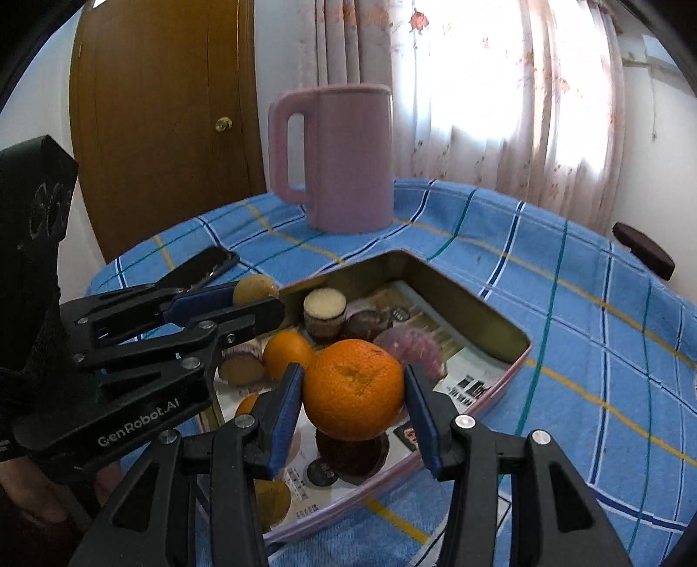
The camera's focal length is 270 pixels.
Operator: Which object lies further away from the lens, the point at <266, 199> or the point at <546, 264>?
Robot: The point at <266, 199> is deeper.
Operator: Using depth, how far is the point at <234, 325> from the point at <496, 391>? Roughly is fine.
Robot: Best guess: 6 inches.
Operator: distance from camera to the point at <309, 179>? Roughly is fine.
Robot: About 14 inches from the camera.
